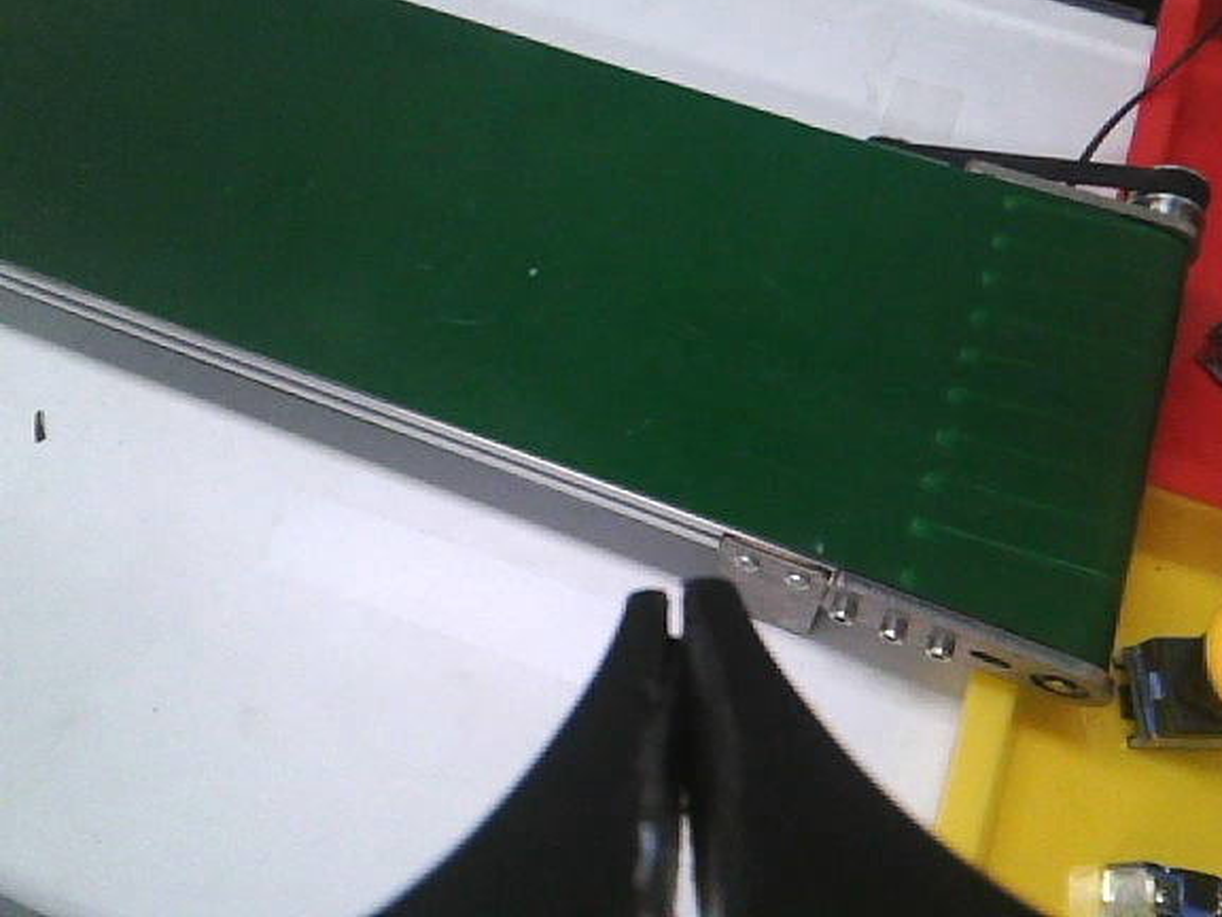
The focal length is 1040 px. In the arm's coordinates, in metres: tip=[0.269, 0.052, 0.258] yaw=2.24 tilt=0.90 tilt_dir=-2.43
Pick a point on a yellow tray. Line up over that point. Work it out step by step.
Yellow tray: pixel (1049, 799)
Going straight down, the gripper lands at: (726, 857)
Offset right in the image ≈ 0.101 m
Offset up in the image ≈ 0.021 m
Image right, in the arm's axes = (cos(yaw), sin(yaw)) = (cos(2.24), sin(2.24)) = (-0.620, 0.784)
Image up, in the arm's axes = (-sin(yaw), cos(yaw)) = (-0.784, -0.620)
Move = offset right · image right + offset up · image up = 0.101 · (-0.620, 0.784) + 0.021 · (-0.784, -0.620) = (-0.079, 0.066) m
Goal = tip + move = (0.269, 0.052) + (-0.079, 0.066) = (0.190, 0.118) m
Length of the move = √((-0.079)² + 0.066²) = 0.103 m
Lined up already (within 0.02 m)? 0.103 ≥ 0.02, so no
